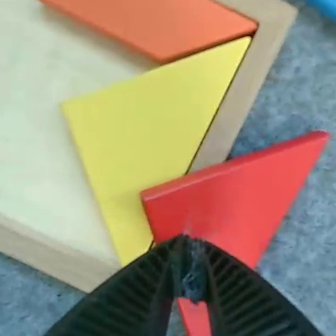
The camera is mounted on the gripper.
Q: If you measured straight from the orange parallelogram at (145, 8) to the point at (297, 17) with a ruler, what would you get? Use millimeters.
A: ~60 mm
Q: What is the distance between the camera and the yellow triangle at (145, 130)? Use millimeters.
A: Depth: 157 mm.
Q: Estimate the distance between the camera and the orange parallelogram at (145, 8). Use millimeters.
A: Its depth is about 154 mm.
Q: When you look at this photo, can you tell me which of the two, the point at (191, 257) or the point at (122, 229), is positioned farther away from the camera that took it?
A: The point at (122, 229) is more distant.
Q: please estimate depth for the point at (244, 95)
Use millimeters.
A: It's roughly 152 mm from the lens.
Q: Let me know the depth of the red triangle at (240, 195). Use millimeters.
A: Estimated at 148 mm.
